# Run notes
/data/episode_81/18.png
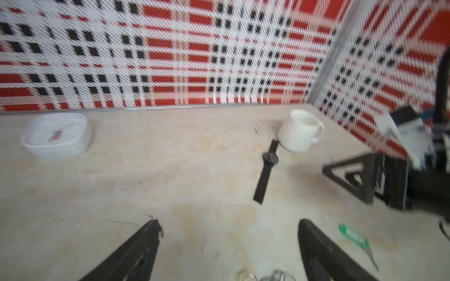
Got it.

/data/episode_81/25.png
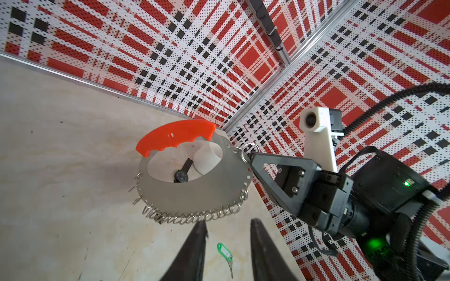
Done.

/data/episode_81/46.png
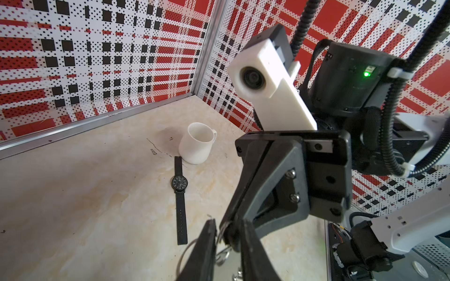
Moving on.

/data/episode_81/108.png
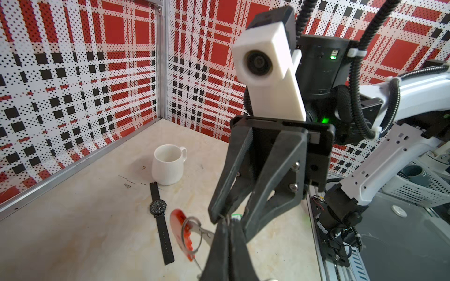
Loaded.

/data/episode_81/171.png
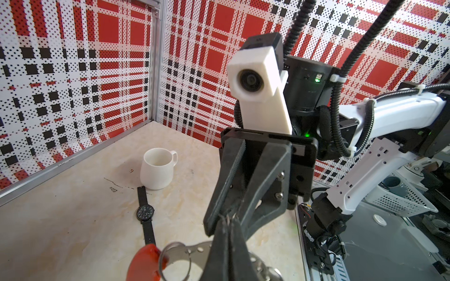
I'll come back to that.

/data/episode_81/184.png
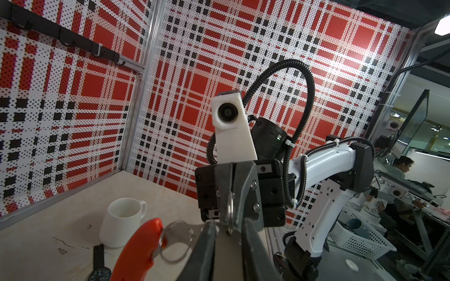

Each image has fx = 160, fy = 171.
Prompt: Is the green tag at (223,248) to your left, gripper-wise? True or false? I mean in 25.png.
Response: true

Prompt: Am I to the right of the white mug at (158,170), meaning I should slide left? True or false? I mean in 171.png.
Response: true

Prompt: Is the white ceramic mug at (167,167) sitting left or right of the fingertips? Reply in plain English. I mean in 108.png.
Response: Horizontally, the white ceramic mug at (167,167) is offset from the gripper to the left.

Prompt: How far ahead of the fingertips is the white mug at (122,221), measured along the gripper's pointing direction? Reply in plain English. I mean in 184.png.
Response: The forward offset of the white mug at (122,221) from the gripper's fingertips along the gripper's pointing direction is 21.3 centimetres.

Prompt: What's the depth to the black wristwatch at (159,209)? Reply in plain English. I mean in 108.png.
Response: From where the picture was taken, the black wristwatch at (159,209) is about 41.7 centimetres away.

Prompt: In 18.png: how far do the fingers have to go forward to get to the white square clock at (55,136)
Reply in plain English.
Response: Only counting the approach direction, the white square clock at (55,136) is forward of the fingertip plane by 22.7 centimetres.

